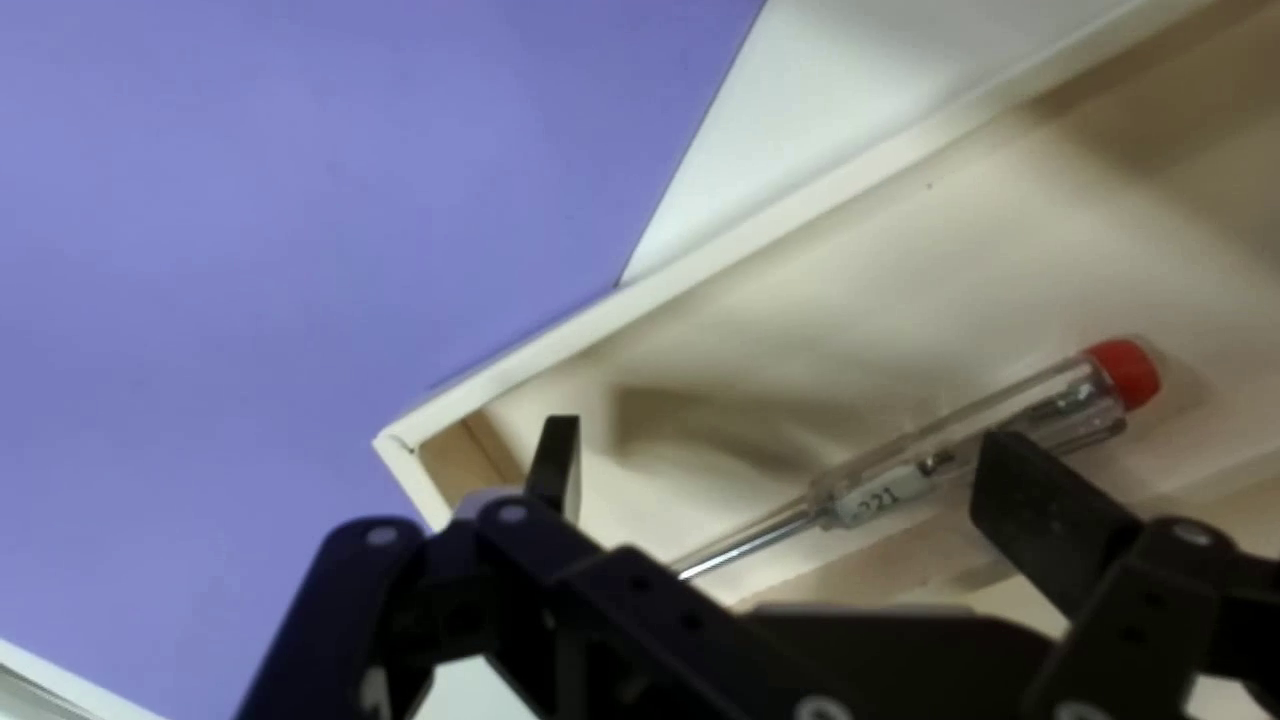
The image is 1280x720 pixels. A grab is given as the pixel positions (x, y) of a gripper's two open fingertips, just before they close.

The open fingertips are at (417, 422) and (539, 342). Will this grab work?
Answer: No

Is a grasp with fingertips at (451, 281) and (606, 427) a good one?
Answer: Yes

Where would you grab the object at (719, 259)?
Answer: [[512, 285], [599, 395]]

